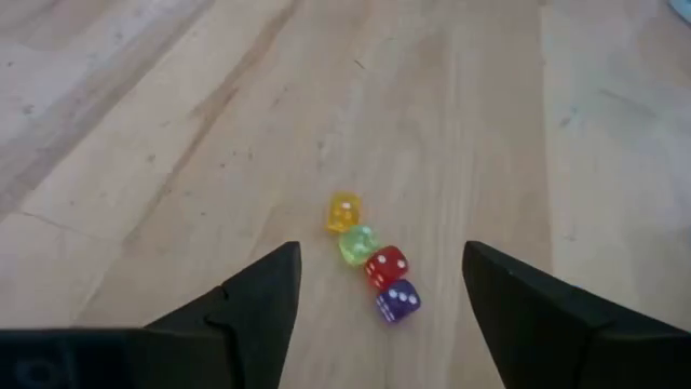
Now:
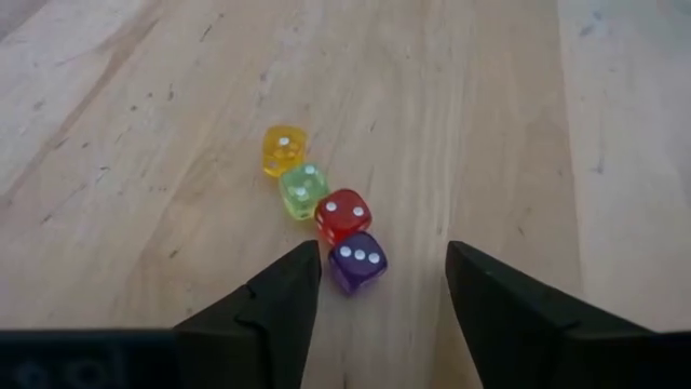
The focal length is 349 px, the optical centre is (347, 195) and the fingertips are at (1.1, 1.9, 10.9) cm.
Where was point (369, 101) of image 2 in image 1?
[402, 171]
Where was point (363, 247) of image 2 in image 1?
[404, 291]
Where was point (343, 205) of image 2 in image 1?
[390, 258]
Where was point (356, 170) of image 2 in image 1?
[394, 228]
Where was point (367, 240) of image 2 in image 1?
[406, 285]
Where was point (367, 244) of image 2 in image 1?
[406, 288]
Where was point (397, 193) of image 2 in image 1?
[425, 249]
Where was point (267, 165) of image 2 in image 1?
[331, 223]
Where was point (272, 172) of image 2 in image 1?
[336, 229]
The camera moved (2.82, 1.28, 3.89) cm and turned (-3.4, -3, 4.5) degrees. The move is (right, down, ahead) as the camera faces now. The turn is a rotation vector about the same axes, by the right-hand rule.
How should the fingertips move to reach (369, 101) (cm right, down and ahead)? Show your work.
In image 1: (402, 171)
Lens distortion: small
With the camera's turn undone = (402, 171) rotated by (3.4, 3, -4.5) degrees = (418, 145)
Shift in x = 418 - 369 = 49 px
Pixels from centre = 418 - 347 = 71 px
Depth = (focal length · move right - pixels from centre · move ahead) / shift = (349 · 2.82 - 71 · 3.89) / 49 = (984.18 - 276.19) / 49 = 707.99 / 49 = 14.4 cm
Right of the camera = (x - centre x) · depth / focal length = (369 - 347) · 14.4 / 349 = 0.9 cm
Down from the camera = (y - centre y) · depth / focal length = (101 - 195) · 14.4 / 349 = -3.9 cm
Offset = (right, down, depth) - fingertips = (0.9, -3.9, 14.4) - (1.1, 1.9, 10.9) = (-0.2, -5.8, 3.5) cm
Between the fingers? no
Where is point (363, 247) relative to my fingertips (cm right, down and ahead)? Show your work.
In image 1: (404, 291)
Lens distortion: small
With the camera's turn undone = (404, 291) rotated by (3.4, 3, -4.5) degrees = (429, 265)
Shift in x = 429 - 363 = 66 px
Pixels from centre = 429 - 347 = 82 px
Depth = (focal length · move right - pixels from centre · move ahead) / shift = (349 · 2.82 - 82 · 3.89) / 66 = (984.18 - 318.98) / 66 = 665.2 / 66 = 10.1 cm
Right of the camera = (x - centre x) · depth / focal length = (363 - 347) · 10.1 / 349 = 0.5 cm
Down from the camera = (y - centre y) · depth / focal length = (247 - 195) · 10.1 / 349 = 1.5 cm
Offset = (right, down, depth) - fingertips = (0.5, 1.5, 10.1) - (1.1, 1.9, 10.9) = (-0.6, -0.4, -0.8) cm
Between the fingers? yes
